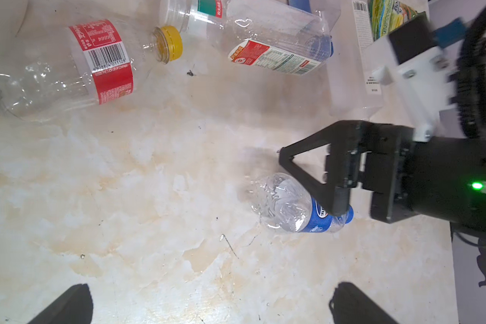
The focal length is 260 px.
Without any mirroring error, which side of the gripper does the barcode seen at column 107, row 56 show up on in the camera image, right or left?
Left.
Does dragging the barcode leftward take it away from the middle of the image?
Yes.
